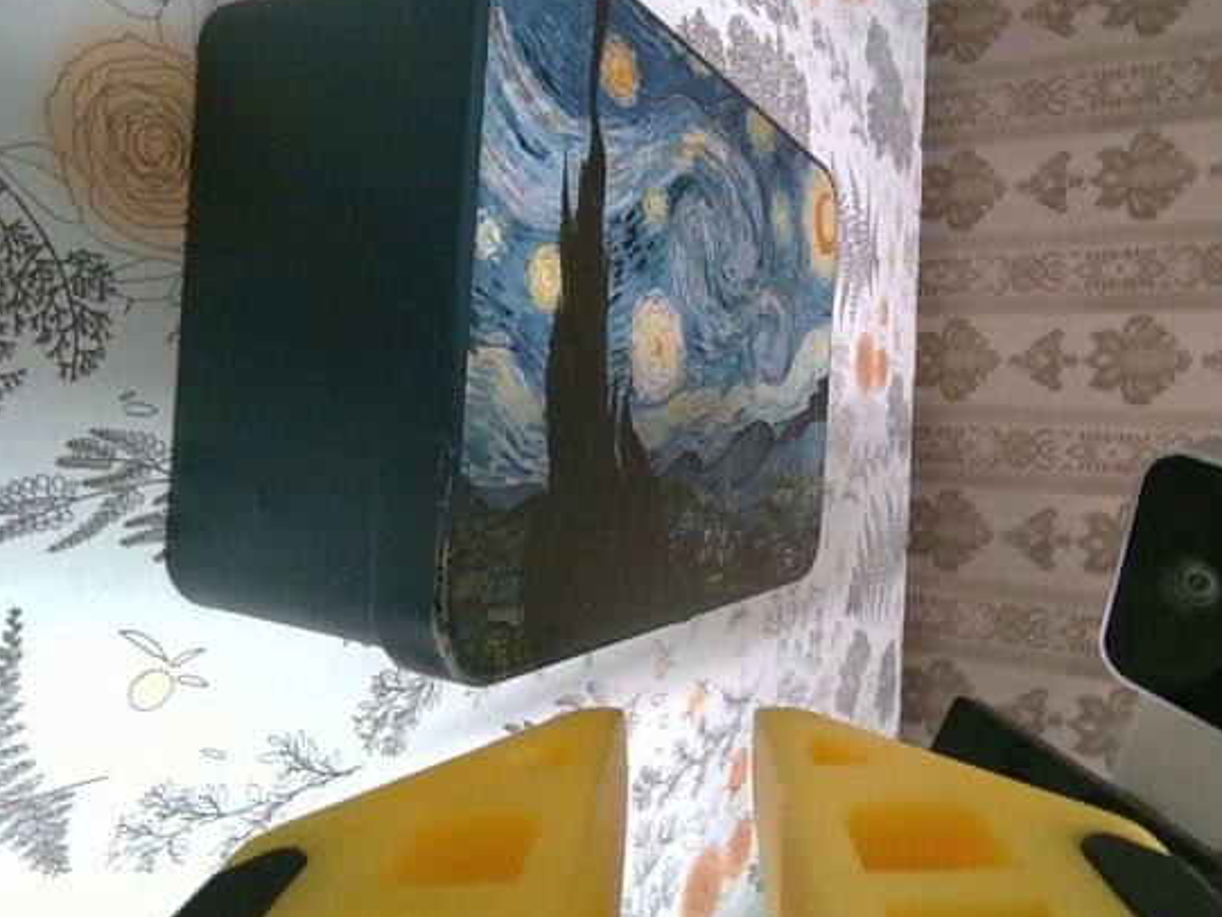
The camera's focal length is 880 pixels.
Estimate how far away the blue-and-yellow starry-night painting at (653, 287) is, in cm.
18.3
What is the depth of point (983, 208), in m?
0.72
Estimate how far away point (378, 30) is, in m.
0.14
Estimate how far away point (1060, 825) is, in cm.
6.5
